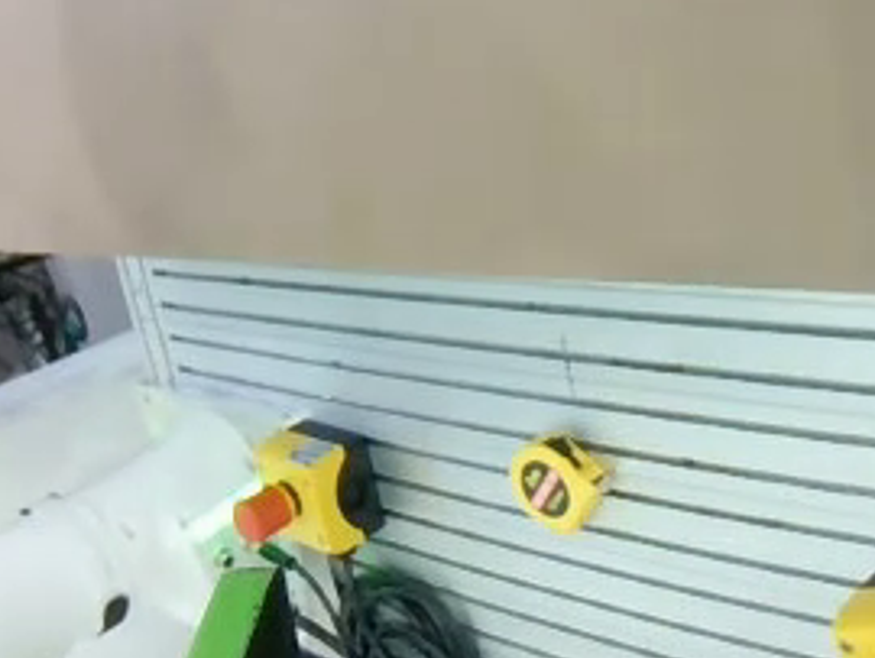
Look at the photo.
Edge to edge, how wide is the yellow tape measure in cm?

5.8

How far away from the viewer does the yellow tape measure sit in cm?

72.4

